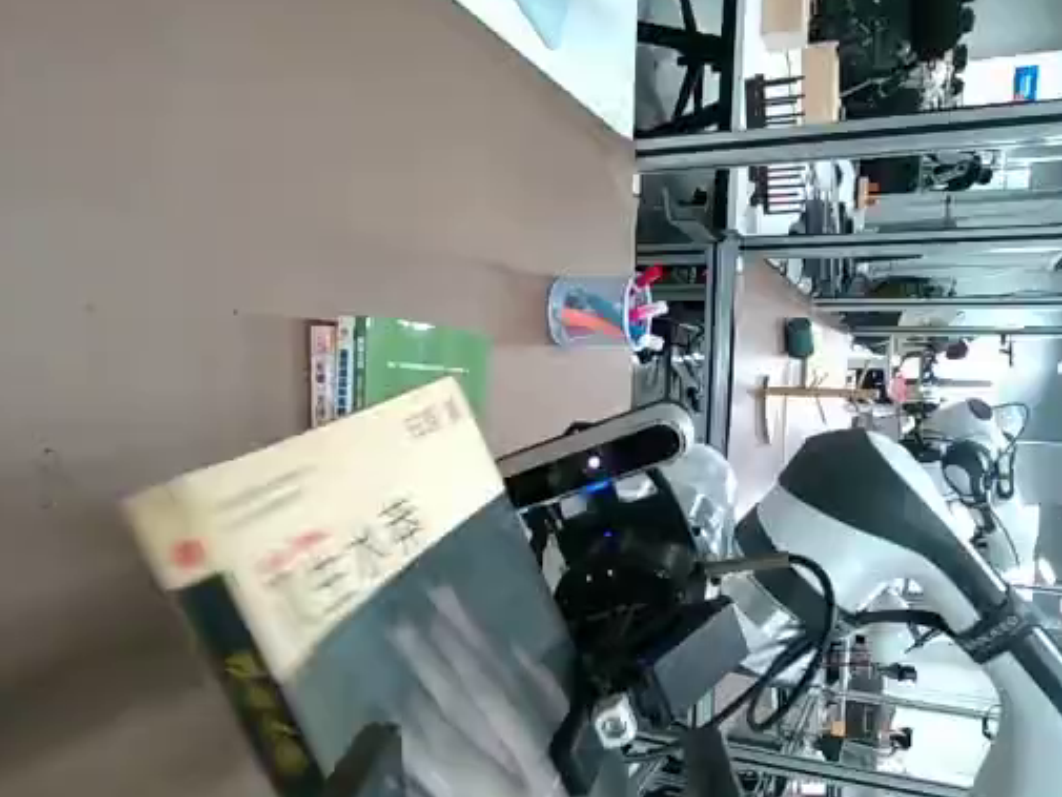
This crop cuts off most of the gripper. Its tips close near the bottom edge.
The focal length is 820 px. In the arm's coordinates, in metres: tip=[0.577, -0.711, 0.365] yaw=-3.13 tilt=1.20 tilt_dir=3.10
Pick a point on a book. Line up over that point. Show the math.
Book: at (400, 610)
Going straight down, the gripper lands: left of the picture
Gap right in the picture ≈ 0.081 m
Gap up in the picture ≈ -0.005 m
Picture right, in the arm's axes = (cos(yaw), sin(yaw)) = (cos(-3.13), sin(-3.13)) = (-1.000, -0.012)
Picture up, in the arm's axes = (-sin(yaw), cos(yaw)) = (0.012, -1.000)
Move = gap right · picture right + gap up · picture up = 0.081 · (-1.000, -0.012) + (-0.005) · (0.012, -1.000) = (-0.081, 0.004) m
New position = tip + move = (0.577, -0.711) + (-0.081, 0.004) = (0.496, -0.707) m
Length of the move = √((-0.081)² + 0.004²) = 0.081 m
Lined up before moving (within 0.02 m)? 0.081 ≥ 0.02, so no
